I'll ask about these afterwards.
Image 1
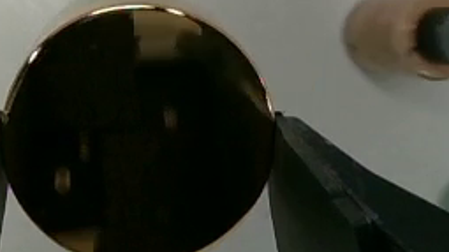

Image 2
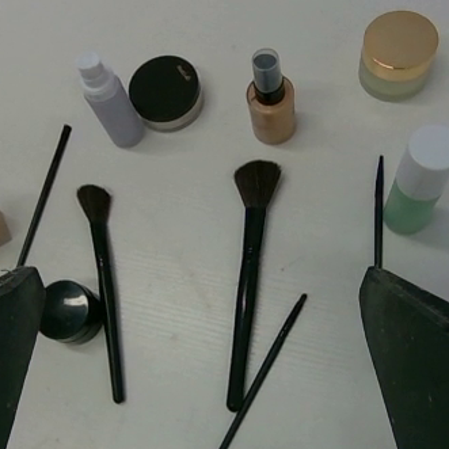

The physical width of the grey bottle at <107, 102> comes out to 3 cm.
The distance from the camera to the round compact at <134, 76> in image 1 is 14 cm.
